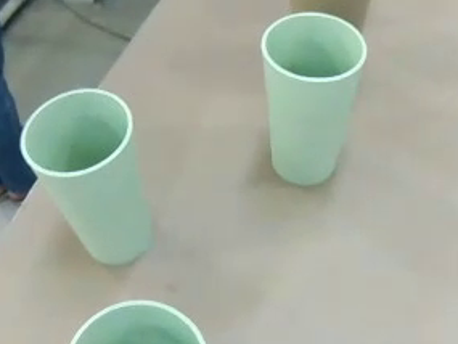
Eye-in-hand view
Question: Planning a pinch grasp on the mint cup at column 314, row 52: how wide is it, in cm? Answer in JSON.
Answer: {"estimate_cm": 7.3}

